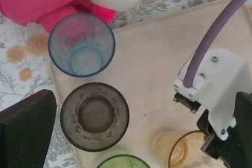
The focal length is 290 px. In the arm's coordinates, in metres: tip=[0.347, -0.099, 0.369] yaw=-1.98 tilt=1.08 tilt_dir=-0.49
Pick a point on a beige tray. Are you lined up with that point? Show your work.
Beige tray: pixel (151, 47)
Spot straight below the gripper: (117, 111)
Offset right in the picture ≈ 0.064 m
Offset up in the picture ≈ 0.116 m
Picture right, in the arm's axes = (cos(yaw), sin(yaw)) = (cos(-1.98), sin(-1.98)) = (-0.398, -0.917)
Picture up, in the arm's axes = (-sin(yaw), cos(yaw)) = (0.917, -0.398)
Move = offset right × picture right + offset up × picture up = 0.064 × (-0.398, -0.917) + 0.116 × (0.917, -0.398) = (0.081, -0.105) m
Target = tip + move = (0.347, -0.099) + (0.081, -0.105) = (0.428, -0.204) m
Length of the move = √(0.081² + (-0.105)²) = 0.133 m
Lined up (within 0.02 m)? 0.133 ≥ 0.02, so no
